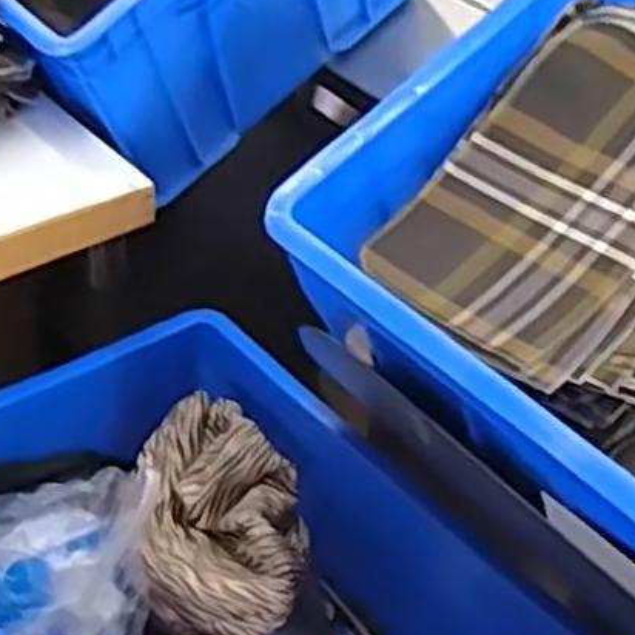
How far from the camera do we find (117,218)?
0.79m

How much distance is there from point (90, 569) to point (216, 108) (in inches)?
16.61

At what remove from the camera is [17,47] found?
83.5 centimetres

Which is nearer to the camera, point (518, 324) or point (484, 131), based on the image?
point (518, 324)

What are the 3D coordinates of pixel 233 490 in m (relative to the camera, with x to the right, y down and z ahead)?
(-0.070, 0.144, 0.818)

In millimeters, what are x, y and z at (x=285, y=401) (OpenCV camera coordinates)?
(-28, 74, 867)

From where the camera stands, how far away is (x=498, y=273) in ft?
2.07

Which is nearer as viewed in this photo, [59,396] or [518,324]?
[518,324]

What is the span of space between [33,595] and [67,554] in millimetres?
43

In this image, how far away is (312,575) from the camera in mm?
870

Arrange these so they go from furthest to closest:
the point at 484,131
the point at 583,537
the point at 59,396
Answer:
the point at 59,396 > the point at 484,131 > the point at 583,537

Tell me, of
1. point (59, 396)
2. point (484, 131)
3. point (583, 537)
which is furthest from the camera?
point (59, 396)

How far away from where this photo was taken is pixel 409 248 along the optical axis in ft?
2.14

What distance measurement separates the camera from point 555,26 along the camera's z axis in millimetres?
721

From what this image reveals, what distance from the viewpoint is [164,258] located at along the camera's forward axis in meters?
1.46

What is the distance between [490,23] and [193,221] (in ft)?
2.72

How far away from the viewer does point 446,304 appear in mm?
618

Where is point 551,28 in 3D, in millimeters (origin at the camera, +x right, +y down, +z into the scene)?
(151, -186, 720)

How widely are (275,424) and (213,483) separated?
92 mm

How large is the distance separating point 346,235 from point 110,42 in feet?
0.89

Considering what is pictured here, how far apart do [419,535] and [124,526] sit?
0.25 meters

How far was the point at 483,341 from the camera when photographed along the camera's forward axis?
0.59 metres

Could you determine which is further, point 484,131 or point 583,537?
point 484,131
